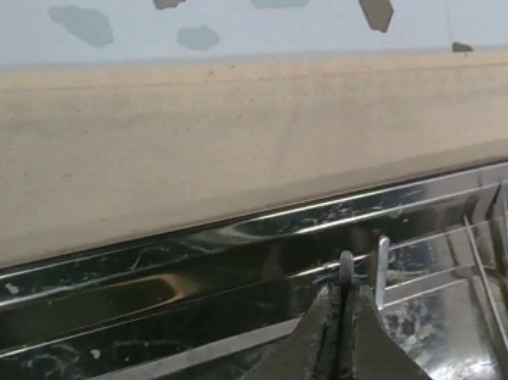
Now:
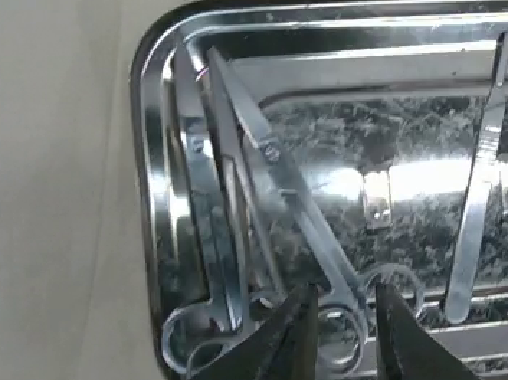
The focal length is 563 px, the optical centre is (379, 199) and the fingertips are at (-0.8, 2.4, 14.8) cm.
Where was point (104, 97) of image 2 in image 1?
out of view
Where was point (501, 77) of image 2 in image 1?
[380, 293]
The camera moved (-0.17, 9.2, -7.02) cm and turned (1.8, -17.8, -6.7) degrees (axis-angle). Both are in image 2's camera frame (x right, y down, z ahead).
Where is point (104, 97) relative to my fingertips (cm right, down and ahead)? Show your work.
Same point in image 1: out of view, so can't triangulate
Depth by eye ≈ 22.1 cm
Right of the camera = (x − centre x) × depth ÷ focal length = (104 − 379) × 22.1 ÷ 563 = -10.8 cm
Down from the camera = (y − centre y) × depth ÷ focal length = (97 − 199) × 22.1 ÷ 563 = -4.0 cm
From the fingertips = (right, down, depth) − fingertips = (-10.8, -4.0, 22.1) − (-0.8, 2.4, 14.8) = (-10.0, -6.4, 7.3) cm
Between the fingers? no
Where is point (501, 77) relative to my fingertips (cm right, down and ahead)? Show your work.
Same point in image 1: (380, 293)
Lens distortion: small
With the camera's turn undone = (380, 293) rotated by (-1.8, 17.8, 6.7) degrees = (548, 326)
Shift in y = 326 − 77 = 249 px
Pixels from centre = 326 − 199 = 127 px
Depth = (focal length × move down − pixels from centre × move ahead) ÷ shift = (563 × 9.2 − 127 × (-7.02)) ÷ 249 = (5179.6 − (-891.54)) ÷ 249 = 6071.14 ÷ 249 = 24.4 cm
Right of the camera = (x − centre x) × depth ÷ focal length = (501 − 379) × 24.4 ÷ 563 = 5.3 cm
Down from the camera = (y − centre y) × depth ÷ focal length = (77 − 199) × 24.4 ÷ 563 = -5.3 cm
From the fingertips = (right, down, depth) − fingertips = (5.3, -5.3, 24.4) − (-0.8, 2.4, 14.8) = (6.1, -7.7, 9.6) cm
Between the fingers? no
